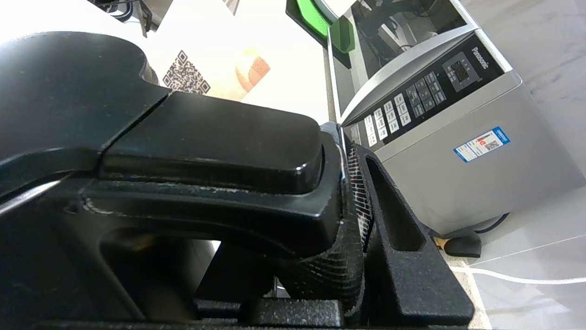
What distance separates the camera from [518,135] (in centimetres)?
40.4

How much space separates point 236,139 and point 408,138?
1.295 ft

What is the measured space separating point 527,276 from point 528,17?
632 millimetres

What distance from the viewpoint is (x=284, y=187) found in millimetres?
61

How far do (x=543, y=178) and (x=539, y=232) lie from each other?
13.1cm

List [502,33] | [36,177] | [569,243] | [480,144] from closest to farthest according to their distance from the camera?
[36,177]
[480,144]
[569,243]
[502,33]

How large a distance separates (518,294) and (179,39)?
670mm

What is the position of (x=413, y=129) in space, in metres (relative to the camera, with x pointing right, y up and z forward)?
(0.164, 0.048, 0.408)

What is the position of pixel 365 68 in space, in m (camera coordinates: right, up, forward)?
(0.139, 0.184, 0.574)

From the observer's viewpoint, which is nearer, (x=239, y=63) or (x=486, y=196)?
(x=239, y=63)

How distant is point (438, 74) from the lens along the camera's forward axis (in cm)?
41.2

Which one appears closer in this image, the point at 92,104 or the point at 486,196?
the point at 92,104

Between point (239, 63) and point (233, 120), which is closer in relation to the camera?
point (233, 120)

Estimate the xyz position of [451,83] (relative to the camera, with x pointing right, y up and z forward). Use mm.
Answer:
(207, 107, 389)

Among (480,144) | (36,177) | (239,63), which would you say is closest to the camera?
(36,177)

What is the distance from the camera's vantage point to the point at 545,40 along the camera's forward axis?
690 millimetres

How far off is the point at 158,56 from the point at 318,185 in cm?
26.1

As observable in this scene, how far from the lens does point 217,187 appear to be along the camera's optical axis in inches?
2.40

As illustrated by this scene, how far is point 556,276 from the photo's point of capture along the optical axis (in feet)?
1.66

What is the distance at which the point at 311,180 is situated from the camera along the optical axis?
0.208ft

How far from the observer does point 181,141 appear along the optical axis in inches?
2.46

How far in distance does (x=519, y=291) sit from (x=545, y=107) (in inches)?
14.99

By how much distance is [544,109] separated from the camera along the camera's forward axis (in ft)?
2.05
